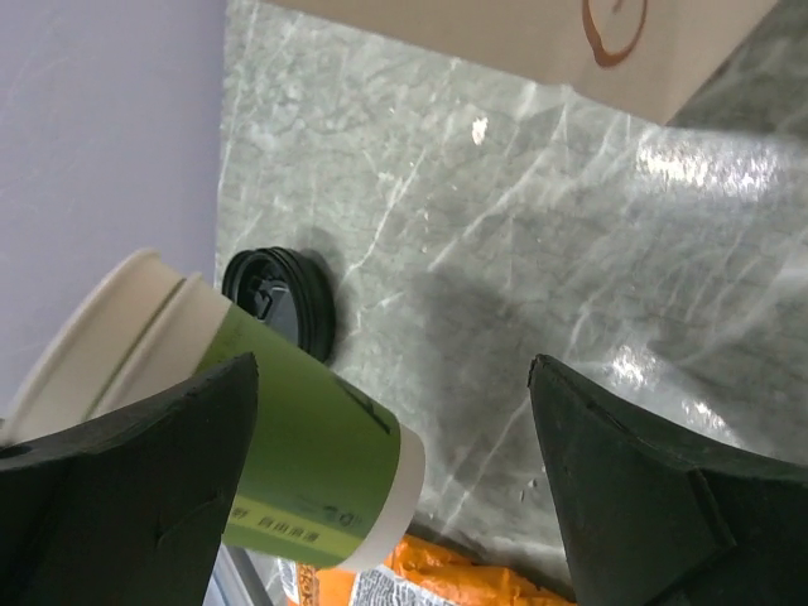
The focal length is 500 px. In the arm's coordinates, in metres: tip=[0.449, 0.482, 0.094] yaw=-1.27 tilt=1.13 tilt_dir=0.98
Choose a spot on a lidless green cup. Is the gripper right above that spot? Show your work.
Lidless green cup: pixel (332, 476)
Where the gripper would land: (545, 338)
Gap right in the image ≈ -0.023 m
Gap up in the image ≈ -0.042 m
Image right, in the arm's axes = (cos(yaw), sin(yaw)) = (cos(-1.27), sin(-1.27)) = (0.296, -0.955)
Image up, in the arm's axes = (-sin(yaw), cos(yaw)) = (0.955, 0.296)
Move = gap right × image right + gap up × image up = -0.023 × (0.296, -0.955) + (-0.042) × (0.955, 0.296) = (-0.047, 0.010) m
Goal = tip + move = (0.449, 0.482) + (-0.047, 0.010) = (0.402, 0.492) m
Length of the move = √((-0.047)² + 0.010²) = 0.048 m
Lined up (within 0.02 m)? 0.048 ≥ 0.02, so no
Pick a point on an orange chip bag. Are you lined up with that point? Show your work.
Orange chip bag: pixel (422, 573)
Where the gripper would land: (545, 338)
Gap right in the image ≈ -0.042 m
Gap up in the image ≈ -0.109 m
Image right, in the arm's axes = (cos(yaw), sin(yaw)) = (cos(-1.27), sin(-1.27)) = (0.296, -0.955)
Image up, in the arm's axes = (-sin(yaw), cos(yaw)) = (0.955, 0.296)
Move = gap right × image right + gap up × image up = -0.042 × (0.296, -0.955) + (-0.109) × (0.955, 0.296) = (-0.117, 0.008) m
Goal = tip + move = (0.449, 0.482) + (-0.117, 0.008) = (0.332, 0.490) m
Length of the move = √((-0.117)² + 0.008²) = 0.117 m
Lined up (within 0.02 m)? 0.117 ≥ 0.02, so no
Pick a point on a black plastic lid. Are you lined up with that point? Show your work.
Black plastic lid: pixel (275, 283)
Where the gripper would land: (545, 338)
Gap right in the image ≈ -0.192 m
Gap up in the image ≈ 0.013 m
Image right, in the arm's axes = (cos(yaw), sin(yaw)) = (cos(-1.27), sin(-1.27)) = (0.296, -0.955)
Image up, in the arm's axes = (-sin(yaw), cos(yaw)) = (0.955, 0.296)
Move = gap right × image right + gap up × image up = -0.192 × (0.296, -0.955) + 0.013 × (0.955, 0.296) = (-0.044, 0.187) m
Goal = tip + move = (0.449, 0.482) + (-0.044, 0.187) = (0.405, 0.669) m
Length of the move = √((-0.044)² + 0.187²) = 0.192 m
Lined up (within 0.02 m)? 0.192 ≥ 0.02, so no
